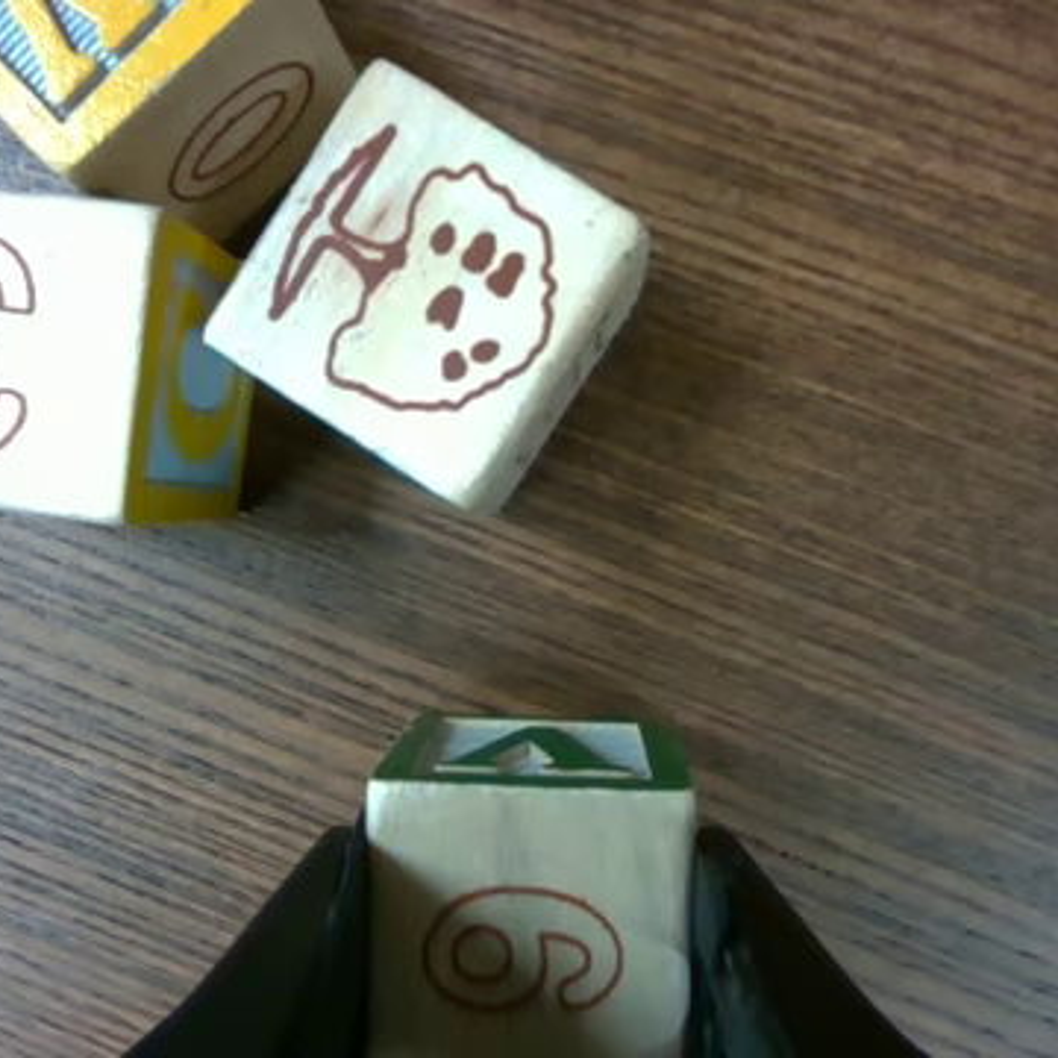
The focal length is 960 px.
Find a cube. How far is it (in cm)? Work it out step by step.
Location: (430, 304)
Edges: (345, 429), (524, 149)
Size in pixels = √((524 - 345)² + (429 - 149)²) = 332 px
Physical size ≈ 3.0 cm
Depth = focal length × physical size / size in pixels = 960 × 3.0 / 332 = 8.7 cm
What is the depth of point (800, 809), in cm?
11.6
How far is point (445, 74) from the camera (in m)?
0.118
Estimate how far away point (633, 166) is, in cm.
11.7
